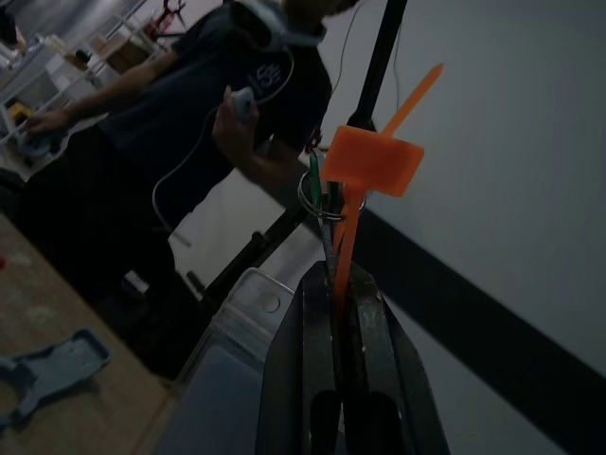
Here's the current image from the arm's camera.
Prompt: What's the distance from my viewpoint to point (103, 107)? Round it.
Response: 96 centimetres

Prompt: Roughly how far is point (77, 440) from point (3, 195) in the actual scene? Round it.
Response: 87 centimetres

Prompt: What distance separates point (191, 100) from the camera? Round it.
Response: 90 centimetres

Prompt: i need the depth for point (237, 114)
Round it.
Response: 83 centimetres

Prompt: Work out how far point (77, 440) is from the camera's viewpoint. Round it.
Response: 32 centimetres

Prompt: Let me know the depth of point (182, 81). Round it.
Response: 91 centimetres

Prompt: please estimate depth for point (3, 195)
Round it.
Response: 93 centimetres

